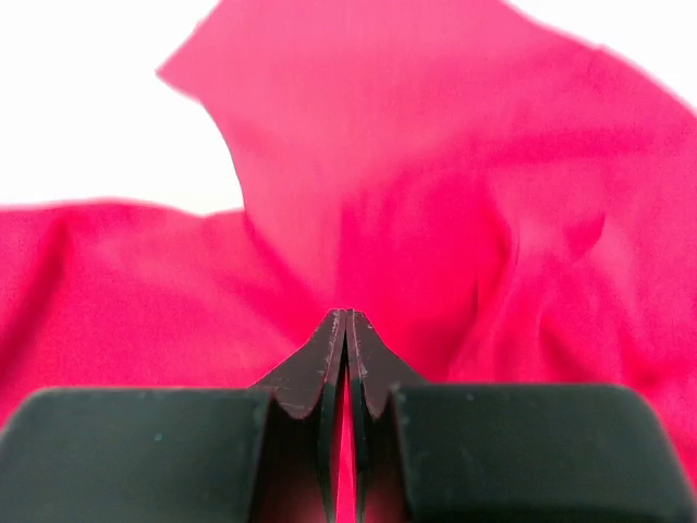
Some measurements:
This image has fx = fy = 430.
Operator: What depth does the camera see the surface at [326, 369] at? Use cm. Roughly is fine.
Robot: about 9 cm
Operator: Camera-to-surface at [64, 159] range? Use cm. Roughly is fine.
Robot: about 24 cm
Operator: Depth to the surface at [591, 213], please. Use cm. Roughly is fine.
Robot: about 23 cm
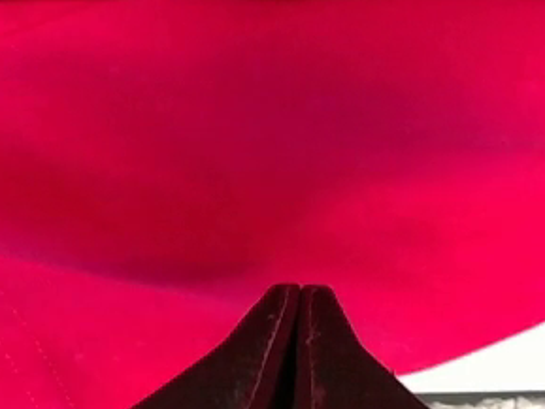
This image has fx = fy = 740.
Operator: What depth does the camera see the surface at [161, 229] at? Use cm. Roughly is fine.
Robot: about 17 cm
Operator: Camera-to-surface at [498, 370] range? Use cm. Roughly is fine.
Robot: about 24 cm
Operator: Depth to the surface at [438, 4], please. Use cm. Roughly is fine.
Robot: about 15 cm
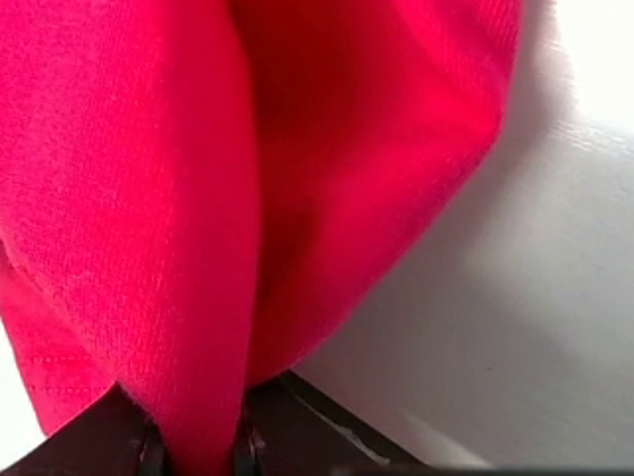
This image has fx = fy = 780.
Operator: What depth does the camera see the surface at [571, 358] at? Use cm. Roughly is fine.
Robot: about 12 cm
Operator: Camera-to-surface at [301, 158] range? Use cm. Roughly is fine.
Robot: about 11 cm
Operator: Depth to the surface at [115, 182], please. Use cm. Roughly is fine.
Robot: about 9 cm
